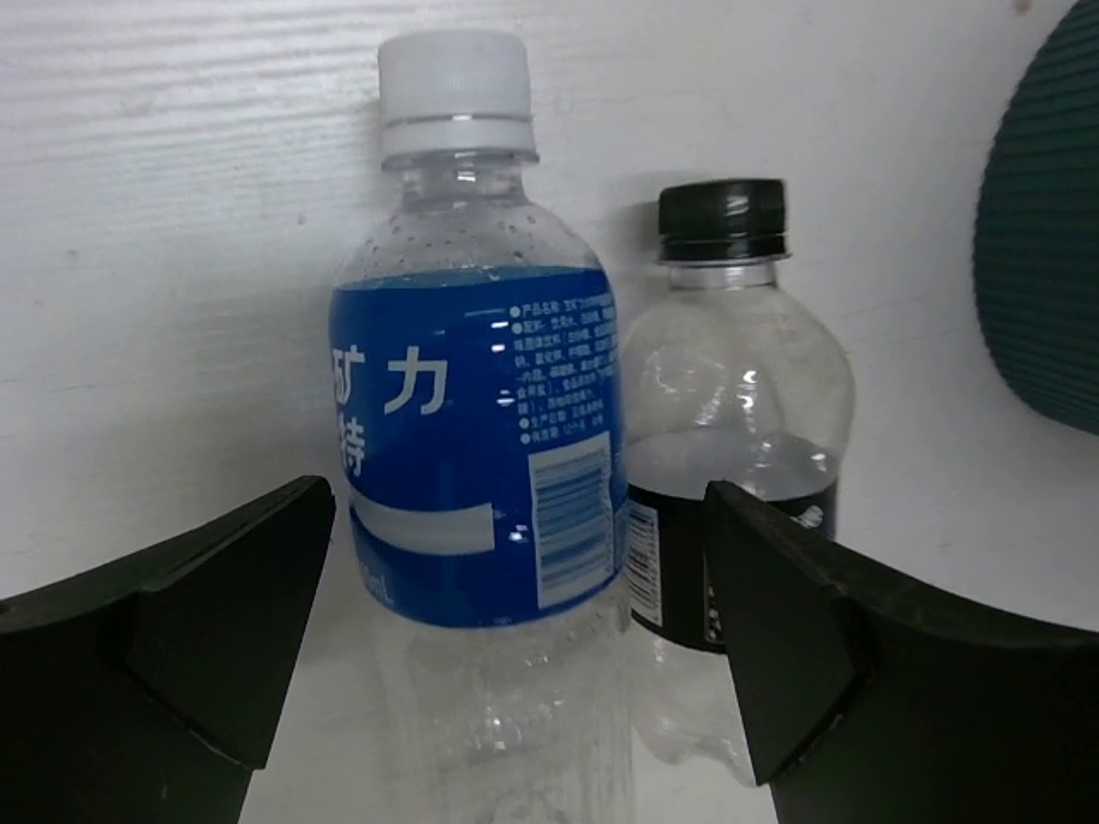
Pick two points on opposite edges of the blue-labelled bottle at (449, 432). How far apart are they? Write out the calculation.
Real size ≈ 5.7 cm
Edge pixels: (341, 440), (621, 421)
Size in pixels = √((621 − 341)² + (440 − 421)²) = 281 px
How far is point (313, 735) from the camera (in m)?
0.198
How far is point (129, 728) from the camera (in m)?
0.080
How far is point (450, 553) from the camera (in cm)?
12.8
